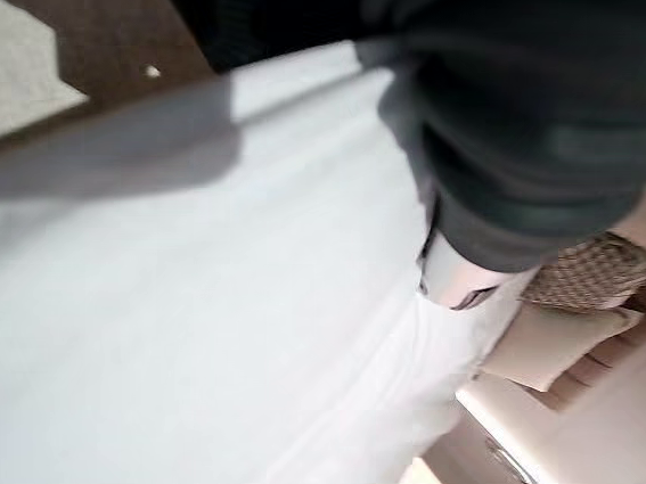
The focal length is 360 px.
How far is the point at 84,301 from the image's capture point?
0.260 ft

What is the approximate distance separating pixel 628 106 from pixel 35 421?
0.139 m

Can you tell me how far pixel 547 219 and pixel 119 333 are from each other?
0.115 metres

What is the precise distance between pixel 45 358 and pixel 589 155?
0.123 meters

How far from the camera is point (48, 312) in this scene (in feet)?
0.249

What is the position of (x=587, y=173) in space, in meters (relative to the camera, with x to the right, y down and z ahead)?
(0.059, -0.015, 0.077)

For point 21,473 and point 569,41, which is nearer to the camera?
point 569,41

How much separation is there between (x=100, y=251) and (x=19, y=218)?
0.060ft

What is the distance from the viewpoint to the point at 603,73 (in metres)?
0.064

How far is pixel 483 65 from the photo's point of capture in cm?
7.6

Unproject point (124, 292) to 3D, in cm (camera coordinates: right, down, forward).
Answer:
(-5.0, 1.3, 9.3)

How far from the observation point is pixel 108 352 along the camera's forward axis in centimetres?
9.0

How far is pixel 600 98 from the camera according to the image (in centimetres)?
6.7

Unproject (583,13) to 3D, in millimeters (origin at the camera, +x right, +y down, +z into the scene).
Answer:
(44, -39, 60)

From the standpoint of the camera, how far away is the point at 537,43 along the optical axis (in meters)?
0.065

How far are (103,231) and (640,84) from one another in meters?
0.140

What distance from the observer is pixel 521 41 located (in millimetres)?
67

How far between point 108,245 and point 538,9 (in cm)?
10.5

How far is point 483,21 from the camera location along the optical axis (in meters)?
0.070

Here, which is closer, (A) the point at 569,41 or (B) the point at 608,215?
(A) the point at 569,41
